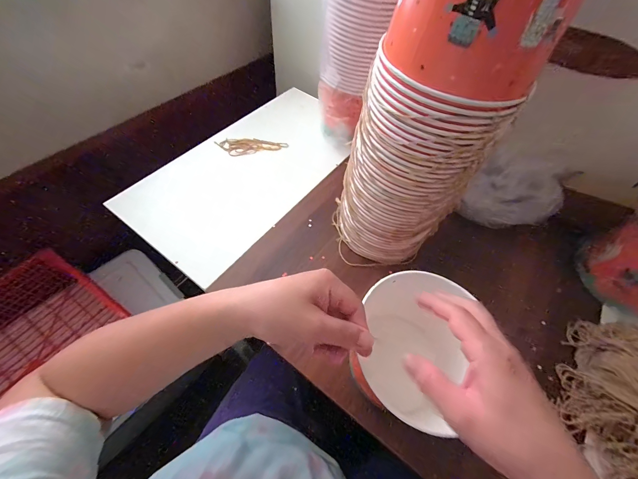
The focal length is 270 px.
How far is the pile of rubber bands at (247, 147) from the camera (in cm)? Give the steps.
Edge pixels: (221, 148), (288, 144)
Actual size ≈ 16.2 cm
Size in the image = √((288 - 221)² + (148 - 144)²) = 67 px
Depth = focal length × actual size / size in the image = 270 × 16.2 / 67 = 65.3 cm
